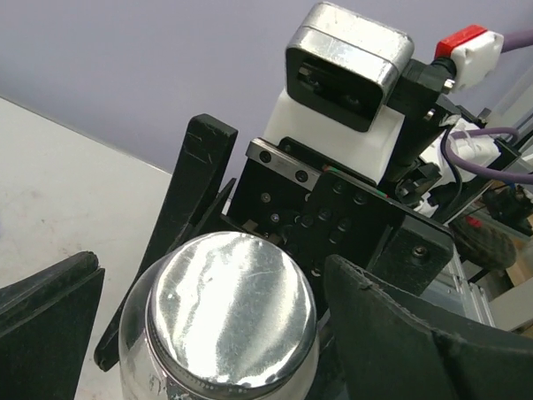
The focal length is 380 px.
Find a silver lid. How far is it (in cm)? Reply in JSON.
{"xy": [232, 314], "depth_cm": 11.3}
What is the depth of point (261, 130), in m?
0.715
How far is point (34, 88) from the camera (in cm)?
75.4
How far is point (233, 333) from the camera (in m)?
0.110
